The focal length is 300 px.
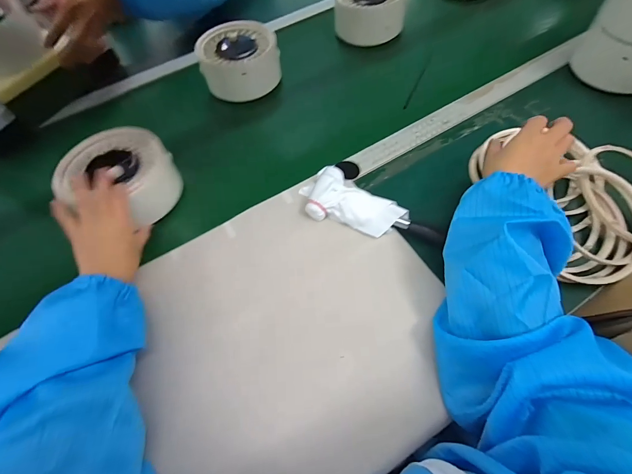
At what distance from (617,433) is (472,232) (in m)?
0.171

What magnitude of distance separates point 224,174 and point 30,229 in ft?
1.093

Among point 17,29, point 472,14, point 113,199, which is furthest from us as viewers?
point 472,14

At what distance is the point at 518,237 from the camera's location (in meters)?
0.287

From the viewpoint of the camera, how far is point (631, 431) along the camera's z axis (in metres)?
0.188

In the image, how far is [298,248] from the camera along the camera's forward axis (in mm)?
410

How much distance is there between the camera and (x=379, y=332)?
35.5cm

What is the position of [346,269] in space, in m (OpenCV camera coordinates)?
(0.040, 0.042, 0.396)

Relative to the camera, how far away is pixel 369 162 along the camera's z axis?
470 millimetres

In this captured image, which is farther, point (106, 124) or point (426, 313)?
point (106, 124)

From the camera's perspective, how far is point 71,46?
0.546 m

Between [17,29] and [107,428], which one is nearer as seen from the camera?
[107,428]

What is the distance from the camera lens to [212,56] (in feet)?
1.767

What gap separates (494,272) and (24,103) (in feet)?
2.563

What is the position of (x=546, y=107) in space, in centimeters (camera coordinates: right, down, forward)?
(38.0, -21.3, 49.4)

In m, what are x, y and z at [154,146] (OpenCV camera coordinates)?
(-0.232, -0.130, 0.438)

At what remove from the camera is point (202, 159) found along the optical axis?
58.3 cm

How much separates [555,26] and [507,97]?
663 mm

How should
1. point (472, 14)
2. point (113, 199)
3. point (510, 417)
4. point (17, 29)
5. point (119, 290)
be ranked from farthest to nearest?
point (472, 14) > point (17, 29) > point (113, 199) > point (119, 290) > point (510, 417)

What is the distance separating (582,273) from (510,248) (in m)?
0.180

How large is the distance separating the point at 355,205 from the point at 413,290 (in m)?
0.129

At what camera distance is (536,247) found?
29.7 cm

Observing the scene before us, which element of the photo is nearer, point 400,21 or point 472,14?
point 400,21
